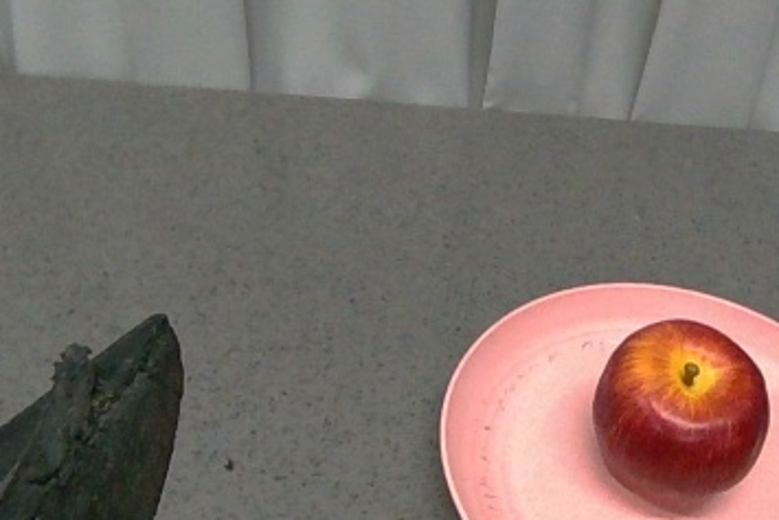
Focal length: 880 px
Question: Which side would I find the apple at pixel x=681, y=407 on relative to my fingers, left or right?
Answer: right

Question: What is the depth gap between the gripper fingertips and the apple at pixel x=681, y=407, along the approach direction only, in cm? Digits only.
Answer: 20

